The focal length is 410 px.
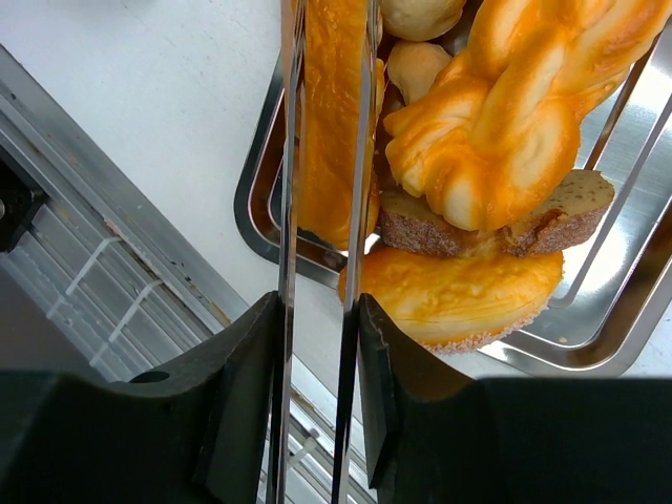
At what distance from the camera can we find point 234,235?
289 millimetres

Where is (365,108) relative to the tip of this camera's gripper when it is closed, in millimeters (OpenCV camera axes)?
(18, -74, 9)

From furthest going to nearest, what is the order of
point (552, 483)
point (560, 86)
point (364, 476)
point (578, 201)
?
point (578, 201) → point (560, 86) → point (364, 476) → point (552, 483)

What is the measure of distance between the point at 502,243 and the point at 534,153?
4.7cm

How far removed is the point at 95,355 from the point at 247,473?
1.039 feet

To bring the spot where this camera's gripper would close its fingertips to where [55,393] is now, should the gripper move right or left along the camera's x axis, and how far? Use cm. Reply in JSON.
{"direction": "left", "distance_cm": 1.6}

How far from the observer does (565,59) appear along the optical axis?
150 mm

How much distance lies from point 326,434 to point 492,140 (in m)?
0.234

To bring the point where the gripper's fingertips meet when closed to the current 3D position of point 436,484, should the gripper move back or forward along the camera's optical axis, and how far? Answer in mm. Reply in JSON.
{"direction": "back", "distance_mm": 116}

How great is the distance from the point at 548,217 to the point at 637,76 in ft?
0.392

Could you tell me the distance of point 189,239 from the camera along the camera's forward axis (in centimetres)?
29.8

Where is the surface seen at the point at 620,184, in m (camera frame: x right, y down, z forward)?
(0.160, -0.042, 0.230)

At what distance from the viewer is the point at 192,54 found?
0.277 meters

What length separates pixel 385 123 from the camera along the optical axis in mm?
190

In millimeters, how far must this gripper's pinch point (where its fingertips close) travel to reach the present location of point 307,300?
136

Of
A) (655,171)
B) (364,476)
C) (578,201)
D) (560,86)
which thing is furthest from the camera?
(655,171)

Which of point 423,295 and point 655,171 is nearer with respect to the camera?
point 423,295

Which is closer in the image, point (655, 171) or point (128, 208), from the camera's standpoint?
point (655, 171)

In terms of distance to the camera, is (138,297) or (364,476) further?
(138,297)

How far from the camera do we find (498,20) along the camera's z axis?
0.159 metres

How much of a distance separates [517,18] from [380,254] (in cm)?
11.9

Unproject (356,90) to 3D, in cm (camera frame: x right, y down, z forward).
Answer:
(0.8, -6.4, 15.7)

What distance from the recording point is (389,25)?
0.667 feet

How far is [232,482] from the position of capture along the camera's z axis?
73 millimetres

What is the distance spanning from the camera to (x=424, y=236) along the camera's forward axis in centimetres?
19.8

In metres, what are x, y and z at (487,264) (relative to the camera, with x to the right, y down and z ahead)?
(0.075, 0.003, 0.205)

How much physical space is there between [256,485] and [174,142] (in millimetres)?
261
